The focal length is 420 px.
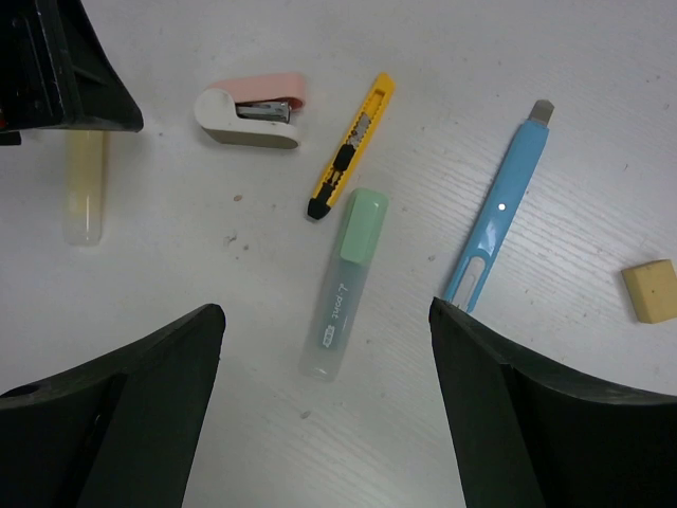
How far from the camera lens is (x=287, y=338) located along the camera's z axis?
262mm

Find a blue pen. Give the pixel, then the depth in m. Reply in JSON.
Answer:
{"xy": [497, 211], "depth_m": 0.246}

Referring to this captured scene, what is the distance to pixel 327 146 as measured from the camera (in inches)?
10.52

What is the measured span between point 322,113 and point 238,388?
0.600ft

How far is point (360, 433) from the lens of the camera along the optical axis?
9.98 inches

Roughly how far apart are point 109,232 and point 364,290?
0.174 metres

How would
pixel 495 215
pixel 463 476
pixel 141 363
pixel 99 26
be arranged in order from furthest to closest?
pixel 99 26 → pixel 495 215 → pixel 463 476 → pixel 141 363

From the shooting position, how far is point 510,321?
9.83 inches

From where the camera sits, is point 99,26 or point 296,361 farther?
point 99,26

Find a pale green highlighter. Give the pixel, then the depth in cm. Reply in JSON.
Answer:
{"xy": [343, 280], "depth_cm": 24.8}

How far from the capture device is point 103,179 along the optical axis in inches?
11.01

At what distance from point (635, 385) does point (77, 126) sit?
1.060 ft

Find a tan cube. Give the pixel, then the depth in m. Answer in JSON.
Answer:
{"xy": [650, 290], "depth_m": 0.233}

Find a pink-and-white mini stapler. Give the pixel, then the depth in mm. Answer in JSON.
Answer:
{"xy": [251, 109], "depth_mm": 253}

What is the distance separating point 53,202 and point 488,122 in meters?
0.293

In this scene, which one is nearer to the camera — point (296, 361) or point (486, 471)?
point (486, 471)

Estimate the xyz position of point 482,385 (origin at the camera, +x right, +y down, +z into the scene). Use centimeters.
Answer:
(3.2, 2.9, 9.4)

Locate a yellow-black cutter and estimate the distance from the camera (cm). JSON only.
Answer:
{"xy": [350, 146], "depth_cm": 25.7}

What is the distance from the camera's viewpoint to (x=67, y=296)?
0.908 ft

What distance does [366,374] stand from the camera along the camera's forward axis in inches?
10.06

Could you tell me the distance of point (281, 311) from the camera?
263 millimetres

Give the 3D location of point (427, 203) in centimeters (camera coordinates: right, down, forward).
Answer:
(5.4, -3.3, 25.9)
